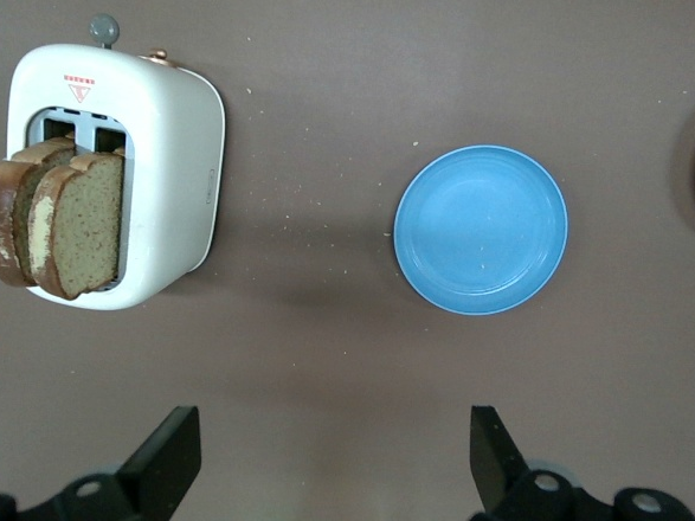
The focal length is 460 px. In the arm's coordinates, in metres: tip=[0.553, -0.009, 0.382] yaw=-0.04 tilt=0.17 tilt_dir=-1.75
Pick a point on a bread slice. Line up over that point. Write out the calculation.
Bread slice: at (13, 178)
Spot straight below the gripper: (365, 211)
Error right in the picture ≈ -0.238 m
Error up in the picture ≈ 0.070 m
Picture right, in the arm's axes = (cos(yaw), sin(yaw)) = (cos(-0.04), sin(-0.04)) = (0.999, -0.040)
Picture up, in the arm's axes = (-sin(yaw), cos(yaw)) = (0.040, 0.999)
Move = error right · picture right + error up · picture up = -0.238 · (0.999, -0.040) + 0.070 · (0.040, 0.999) = (-0.235, 0.079) m
Target = tip + move = (0.553, -0.009) + (-0.235, 0.079) = (0.318, 0.070) m
Distance to move = √((-0.235)² + 0.079²) = 0.248 m
Lined up before moving (within 0.02 m)? 0.248 ≥ 0.02, so no
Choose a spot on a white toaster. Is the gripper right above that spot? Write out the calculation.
White toaster: at (147, 105)
Spot straight below the gripper: (365, 211)
Error right in the picture ≈ -0.168 m
Error up in the picture ≈ 0.118 m
Picture right, in the arm's axes = (cos(yaw), sin(yaw)) = (cos(-0.04), sin(-0.04)) = (0.999, -0.040)
Picture up, in the arm's axes = (-sin(yaw), cos(yaw)) = (0.040, 0.999)
Move = error right · picture right + error up · picture up = -0.168 · (0.999, -0.040) + 0.118 · (0.040, 0.999) = (-0.163, 0.125) m
Target = tip + move = (0.553, -0.009) + (-0.163, 0.125) = (0.390, 0.116) m
Distance to move = √((-0.163)² + 0.125²) = 0.205 m
Lined up (within 0.02 m)? 0.205 ≥ 0.02, so no
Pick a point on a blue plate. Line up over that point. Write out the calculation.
Blue plate: at (482, 218)
Spot straight below the gripper: (365, 211)
Error right in the picture ≈ 0.137 m
Error up in the picture ≈ -0.009 m
Picture right, in the arm's axes = (cos(yaw), sin(yaw)) = (cos(-0.04), sin(-0.04)) = (0.999, -0.040)
Picture up, in the arm's axes = (-sin(yaw), cos(yaw)) = (0.040, 0.999)
Move = error right · picture right + error up · picture up = 0.137 · (0.999, -0.040) + (-0.009) · (0.040, 0.999) = (0.137, -0.014) m
Target = tip + move = (0.553, -0.009) + (0.137, -0.014) = (0.690, -0.023) m
Distance to move = √(0.137² + (-0.014)²) = 0.138 m
Lined up before moving (within 0.02 m)? 0.138 ≥ 0.02, so no
